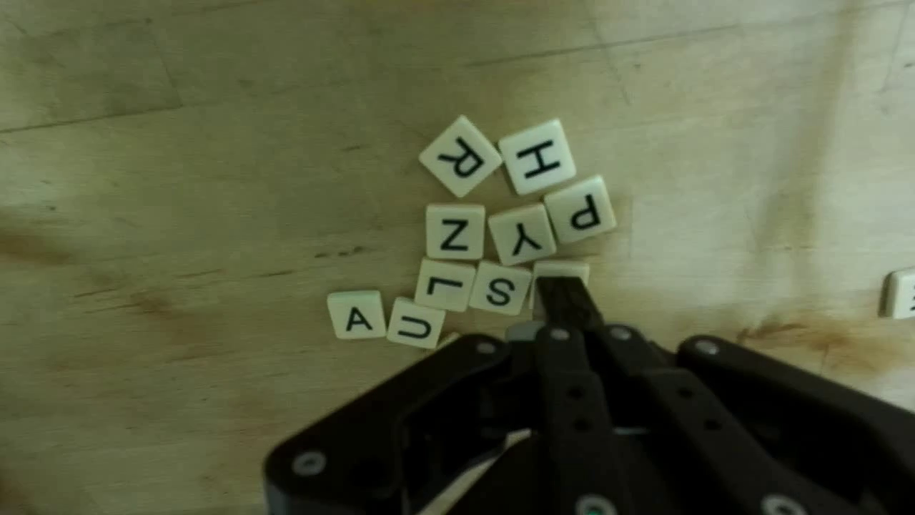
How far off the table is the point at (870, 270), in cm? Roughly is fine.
0cm
